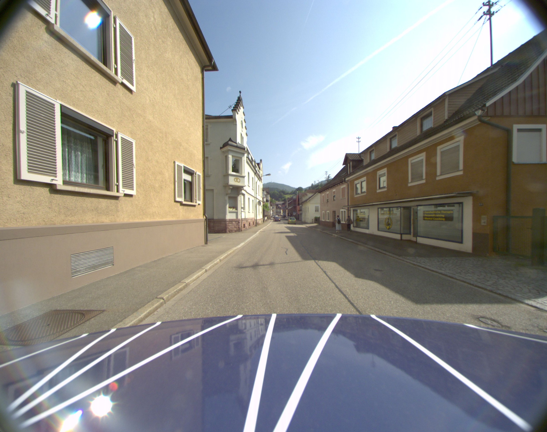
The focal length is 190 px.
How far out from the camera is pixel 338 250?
994cm

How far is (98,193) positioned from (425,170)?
513 inches

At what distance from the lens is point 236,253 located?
9.14 metres

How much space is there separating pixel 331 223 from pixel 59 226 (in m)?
25.2

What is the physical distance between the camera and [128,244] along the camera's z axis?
5.12 metres

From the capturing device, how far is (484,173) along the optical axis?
704 centimetres

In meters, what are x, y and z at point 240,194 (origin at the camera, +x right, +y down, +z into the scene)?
(-3.27, -2.25, 18.50)

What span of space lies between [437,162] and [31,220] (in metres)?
13.4

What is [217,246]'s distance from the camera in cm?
1051

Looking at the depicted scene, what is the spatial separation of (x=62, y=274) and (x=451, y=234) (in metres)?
12.6

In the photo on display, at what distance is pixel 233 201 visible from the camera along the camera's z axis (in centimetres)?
1882

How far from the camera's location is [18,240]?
2992 mm

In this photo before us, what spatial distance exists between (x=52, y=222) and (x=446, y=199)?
1163 centimetres

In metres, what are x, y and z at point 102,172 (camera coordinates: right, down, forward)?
(-4.11, -1.08, 4.59)

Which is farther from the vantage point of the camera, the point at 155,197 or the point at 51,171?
the point at 155,197

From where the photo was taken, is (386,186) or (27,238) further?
(386,186)

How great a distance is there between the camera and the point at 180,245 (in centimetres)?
771

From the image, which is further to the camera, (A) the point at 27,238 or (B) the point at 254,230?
(B) the point at 254,230

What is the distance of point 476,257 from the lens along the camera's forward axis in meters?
7.36

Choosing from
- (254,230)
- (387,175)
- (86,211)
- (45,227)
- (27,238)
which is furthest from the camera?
(254,230)

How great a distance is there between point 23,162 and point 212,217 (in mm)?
15242

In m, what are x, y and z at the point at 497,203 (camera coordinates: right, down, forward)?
(7.97, -0.53, 6.87)

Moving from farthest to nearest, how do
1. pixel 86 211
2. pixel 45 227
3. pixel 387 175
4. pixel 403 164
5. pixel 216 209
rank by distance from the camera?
1. pixel 216 209
2. pixel 387 175
3. pixel 403 164
4. pixel 86 211
5. pixel 45 227
